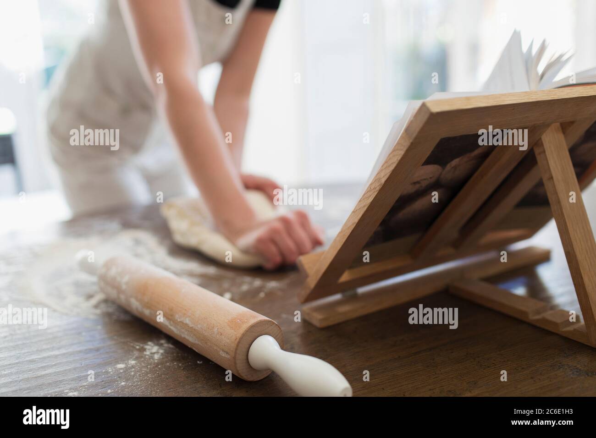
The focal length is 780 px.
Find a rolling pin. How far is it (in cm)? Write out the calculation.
Location: (212, 324)
Endpoints: (77, 255), (349, 396)
Size in the image = √((349 - 77)² + (396 - 255)²) = 306 px
Physical size ≈ 32.4 cm
Distance from the camera = focal length × physical size / size in the image = 780 × 32.4 / 306 = 82.6 cm
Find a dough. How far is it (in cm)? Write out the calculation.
Location: (204, 232)
Endpoints: (166, 220), (276, 215)
Size in the image = √((276 - 166)² + (220 - 215)²) = 110 px
Physical size ≈ 17.6 cm
Distance from the camera = focal length × physical size / size in the image = 780 × 17.6 / 110 = 124.8 cm
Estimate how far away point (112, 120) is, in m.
1.572
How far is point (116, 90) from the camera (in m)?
1.531
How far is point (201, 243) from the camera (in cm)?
118.5
